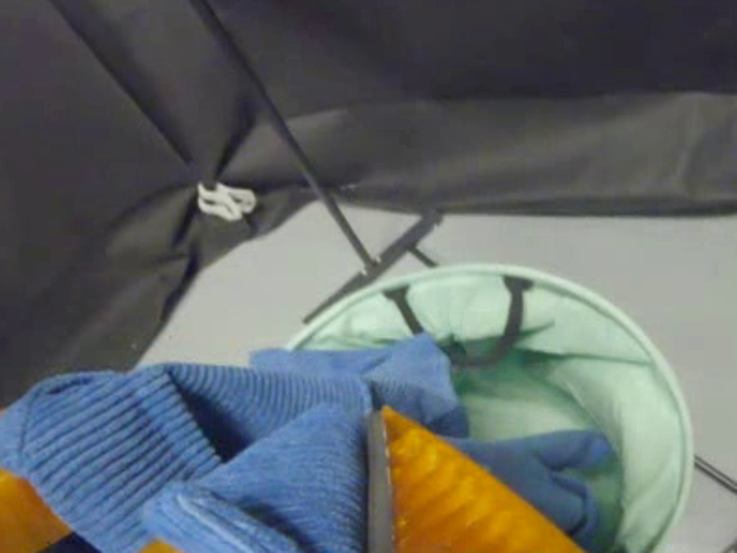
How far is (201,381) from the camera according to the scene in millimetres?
173

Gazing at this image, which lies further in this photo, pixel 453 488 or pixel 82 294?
pixel 82 294

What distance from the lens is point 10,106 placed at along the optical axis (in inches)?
32.24

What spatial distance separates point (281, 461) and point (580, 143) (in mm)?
897

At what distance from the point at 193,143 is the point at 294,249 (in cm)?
29.0

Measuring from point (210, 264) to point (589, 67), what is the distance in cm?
80.9

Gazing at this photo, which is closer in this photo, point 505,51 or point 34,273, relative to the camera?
point 505,51

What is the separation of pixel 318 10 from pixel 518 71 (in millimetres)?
290

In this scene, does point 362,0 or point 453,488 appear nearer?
point 453,488

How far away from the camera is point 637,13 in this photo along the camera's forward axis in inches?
23.45

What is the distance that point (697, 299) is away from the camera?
824mm

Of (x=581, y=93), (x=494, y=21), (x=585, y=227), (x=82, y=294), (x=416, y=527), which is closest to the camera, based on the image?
(x=416, y=527)

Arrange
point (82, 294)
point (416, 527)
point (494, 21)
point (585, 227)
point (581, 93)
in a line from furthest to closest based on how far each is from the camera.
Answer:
point (82, 294) > point (585, 227) > point (581, 93) > point (494, 21) > point (416, 527)

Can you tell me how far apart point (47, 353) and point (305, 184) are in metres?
0.729

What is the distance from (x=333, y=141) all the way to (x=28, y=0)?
0.595 m

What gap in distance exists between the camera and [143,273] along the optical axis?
1.119 meters

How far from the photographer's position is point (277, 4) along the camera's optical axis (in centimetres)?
73.1

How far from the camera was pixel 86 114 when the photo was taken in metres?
0.904

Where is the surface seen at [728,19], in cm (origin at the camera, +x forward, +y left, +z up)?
(55.3, -43.9, 32.6)

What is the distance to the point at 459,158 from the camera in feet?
3.254

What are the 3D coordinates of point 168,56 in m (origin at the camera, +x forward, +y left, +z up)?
(0.857, 0.325, 0.393)

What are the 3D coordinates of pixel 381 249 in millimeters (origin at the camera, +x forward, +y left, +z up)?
(1050, -23, 53)

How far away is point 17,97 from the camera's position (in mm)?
817
